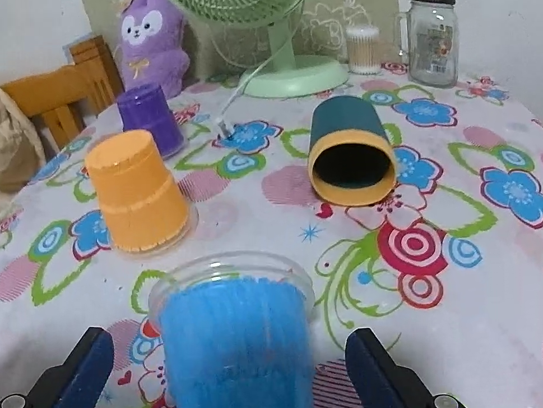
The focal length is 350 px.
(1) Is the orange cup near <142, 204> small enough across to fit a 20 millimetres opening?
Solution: No.
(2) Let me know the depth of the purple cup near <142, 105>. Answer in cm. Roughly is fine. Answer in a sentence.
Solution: In this image, the depth of the purple cup near <142, 105> is roughly 34 centimetres.
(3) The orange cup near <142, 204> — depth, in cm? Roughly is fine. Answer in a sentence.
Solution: The orange cup near <142, 204> has a depth from the camera of 24 centimetres.
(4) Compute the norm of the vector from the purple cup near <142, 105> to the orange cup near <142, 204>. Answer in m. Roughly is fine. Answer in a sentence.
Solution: The estimated distance from the orange cup near <142, 204> to the purple cup near <142, 105> is 0.16 metres.
